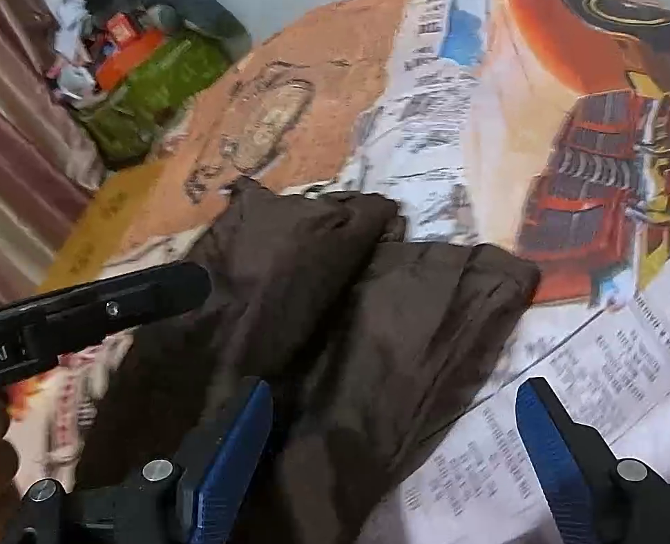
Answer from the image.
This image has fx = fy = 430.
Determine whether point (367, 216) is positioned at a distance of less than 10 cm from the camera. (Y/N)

N

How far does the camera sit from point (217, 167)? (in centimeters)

54.5 cm, roughly.

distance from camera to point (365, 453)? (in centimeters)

About 14.8 cm.

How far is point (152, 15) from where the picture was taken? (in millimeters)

Roughly 1271 mm.

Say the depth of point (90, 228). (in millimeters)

816 mm, roughly.

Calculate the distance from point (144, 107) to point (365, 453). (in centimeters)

I get 156.3 cm.

